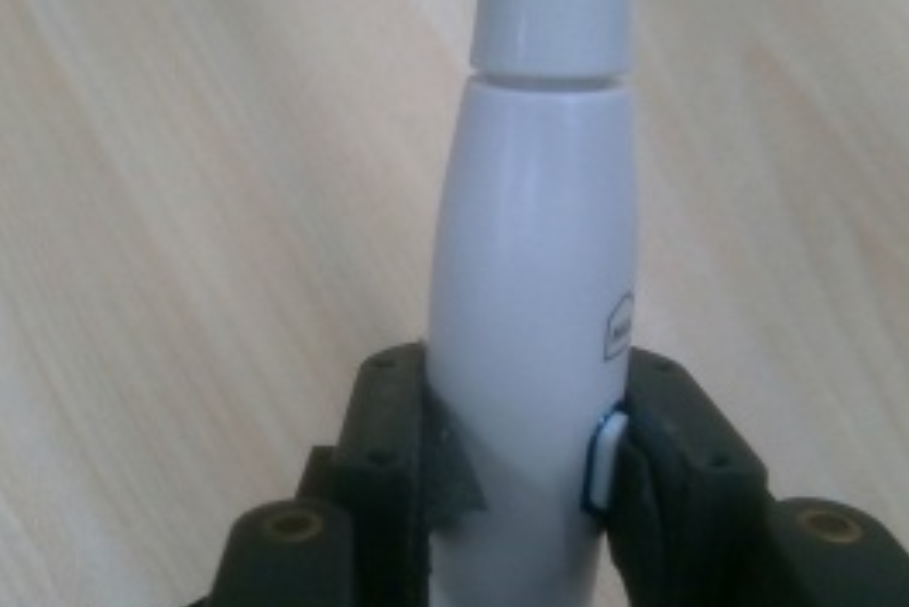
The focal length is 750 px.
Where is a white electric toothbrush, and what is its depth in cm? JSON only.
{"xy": [540, 204], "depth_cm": 7.8}
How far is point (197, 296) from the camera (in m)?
0.173
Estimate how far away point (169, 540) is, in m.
0.170
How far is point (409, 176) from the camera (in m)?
0.176
